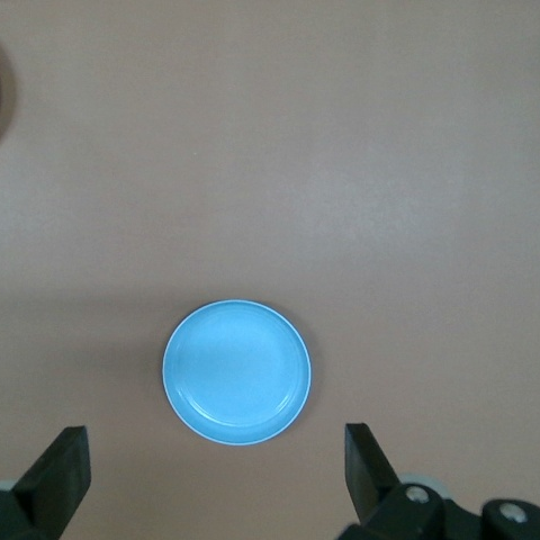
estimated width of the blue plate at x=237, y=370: 19.6 centimetres
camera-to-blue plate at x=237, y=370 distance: 59.6 centimetres
